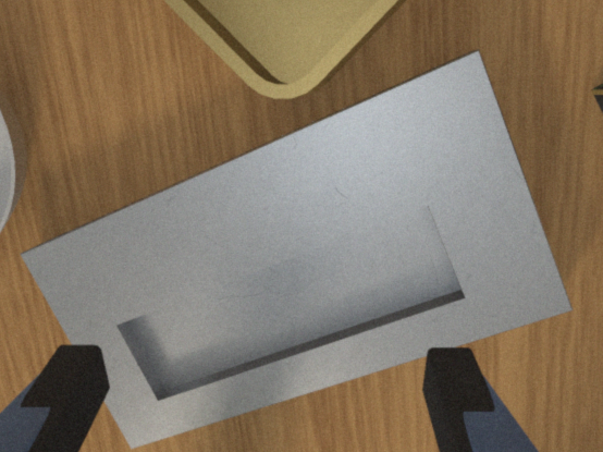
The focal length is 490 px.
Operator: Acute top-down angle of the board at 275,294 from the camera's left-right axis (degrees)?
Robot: 24
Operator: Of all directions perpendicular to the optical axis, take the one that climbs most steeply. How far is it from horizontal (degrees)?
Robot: 18
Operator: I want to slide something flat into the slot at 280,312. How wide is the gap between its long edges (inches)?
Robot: 1.4
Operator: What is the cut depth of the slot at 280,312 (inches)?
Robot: 0.3
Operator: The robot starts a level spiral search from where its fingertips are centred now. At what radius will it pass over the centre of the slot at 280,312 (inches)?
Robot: 0.8
